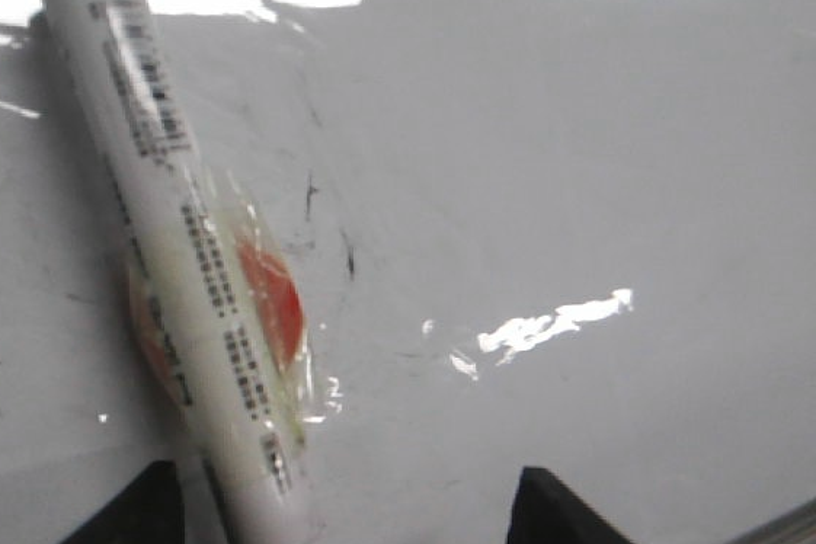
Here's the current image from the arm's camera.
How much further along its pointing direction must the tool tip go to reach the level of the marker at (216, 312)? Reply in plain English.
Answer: Measured along the approach axis, the fingertips are short of the marker at (216, 312) by 12 mm.
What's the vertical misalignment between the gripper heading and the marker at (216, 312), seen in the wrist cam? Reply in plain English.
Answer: The TCP, moving up or down in the tool frame to center on the marker at (216, 312), needs to go 31 mm up.
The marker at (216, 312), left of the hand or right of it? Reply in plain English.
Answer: Relative to my fingers, the marker at (216, 312) is on my left.
